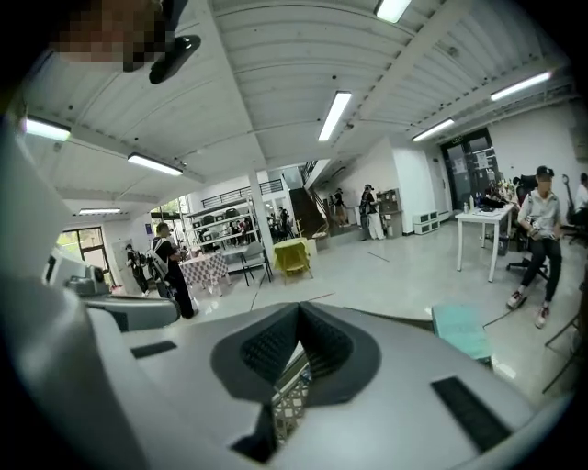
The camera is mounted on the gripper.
what depth is the yellow chair at column 292, row 257 at
In m, please. Digits only. 2.47
Guess how far the spot at pixel column 321, row 257 is from the lens. In m, please. Digits only. 3.37
From where the camera sits, does the spot at pixel column 267, row 139 lie nearer than the spot at pixel column 248, row 270? yes
